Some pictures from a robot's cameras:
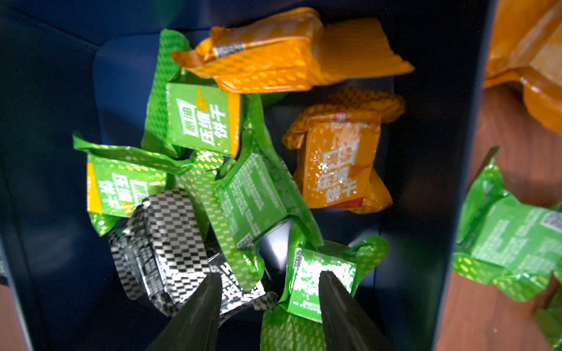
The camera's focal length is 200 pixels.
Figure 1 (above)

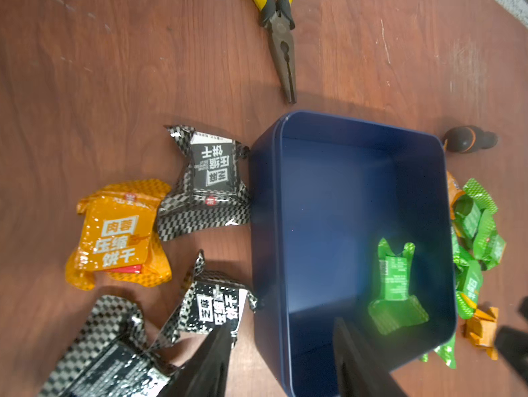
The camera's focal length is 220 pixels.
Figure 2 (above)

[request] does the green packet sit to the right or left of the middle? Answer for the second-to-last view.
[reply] Left.
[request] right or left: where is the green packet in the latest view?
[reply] Right.
